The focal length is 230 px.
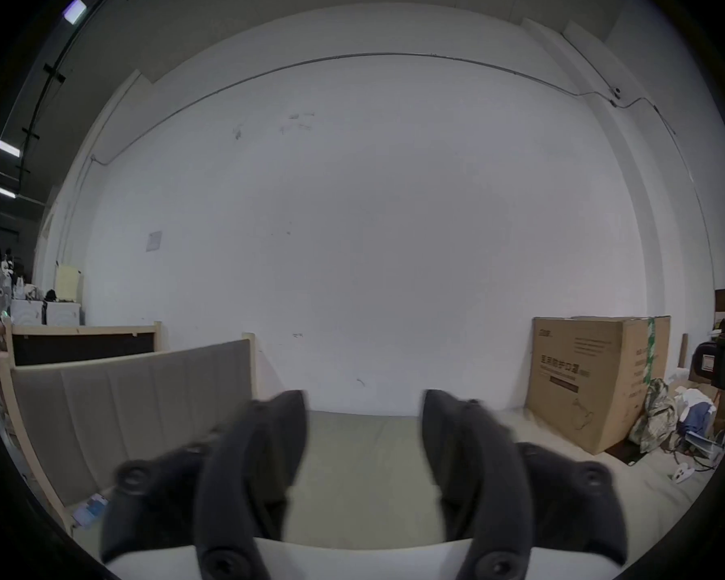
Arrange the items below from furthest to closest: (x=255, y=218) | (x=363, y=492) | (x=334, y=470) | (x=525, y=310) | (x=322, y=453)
1. (x=255, y=218)
2. (x=525, y=310)
3. (x=322, y=453)
4. (x=334, y=470)
5. (x=363, y=492)

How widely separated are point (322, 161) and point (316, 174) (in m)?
0.097

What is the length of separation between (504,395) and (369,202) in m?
1.269

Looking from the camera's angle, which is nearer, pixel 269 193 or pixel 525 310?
pixel 525 310

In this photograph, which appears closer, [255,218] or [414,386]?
[414,386]

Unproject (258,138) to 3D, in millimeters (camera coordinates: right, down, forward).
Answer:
(-737, -1074, 1289)

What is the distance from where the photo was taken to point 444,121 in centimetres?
115.9

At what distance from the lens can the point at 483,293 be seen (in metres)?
1.056

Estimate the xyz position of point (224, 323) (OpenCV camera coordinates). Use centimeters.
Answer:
(-81.8, 19.9, 118.8)

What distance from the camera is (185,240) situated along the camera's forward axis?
1.274 metres

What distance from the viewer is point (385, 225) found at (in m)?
1.141

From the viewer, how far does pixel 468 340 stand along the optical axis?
1045 millimetres

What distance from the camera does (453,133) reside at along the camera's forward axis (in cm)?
114.4

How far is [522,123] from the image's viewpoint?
1.089m

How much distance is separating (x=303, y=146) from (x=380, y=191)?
0.617m

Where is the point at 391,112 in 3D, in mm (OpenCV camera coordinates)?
(191, -1170, 1206)

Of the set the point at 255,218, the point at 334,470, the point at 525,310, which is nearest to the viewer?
the point at 334,470

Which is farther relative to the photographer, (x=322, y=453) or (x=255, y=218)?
(x=255, y=218)

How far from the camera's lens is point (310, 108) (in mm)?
1276

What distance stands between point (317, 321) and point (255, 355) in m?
0.417

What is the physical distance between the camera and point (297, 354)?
113.3cm

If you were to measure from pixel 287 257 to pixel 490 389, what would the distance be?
1288mm

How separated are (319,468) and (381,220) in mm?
1119
